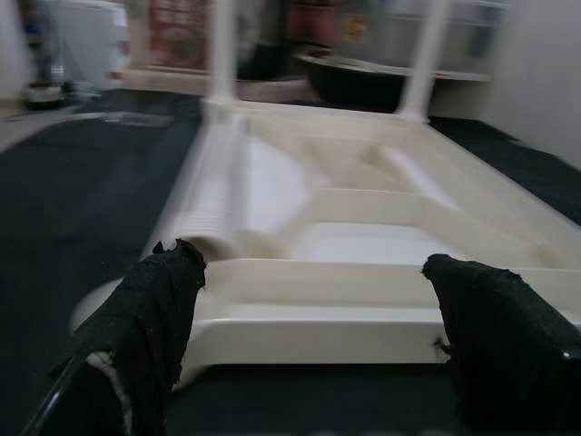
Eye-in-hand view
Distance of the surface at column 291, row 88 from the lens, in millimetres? I'd estimate 1023 millimetres.
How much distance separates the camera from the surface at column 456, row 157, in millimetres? I'd say 460 millimetres.
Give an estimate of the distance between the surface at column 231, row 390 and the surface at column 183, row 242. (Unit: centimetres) Roughly 11.7 centimetres.
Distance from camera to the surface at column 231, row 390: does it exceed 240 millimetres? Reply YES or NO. NO
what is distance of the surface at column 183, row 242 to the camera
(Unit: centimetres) About 10.4 centimetres from the camera.
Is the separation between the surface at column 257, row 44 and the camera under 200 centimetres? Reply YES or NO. YES
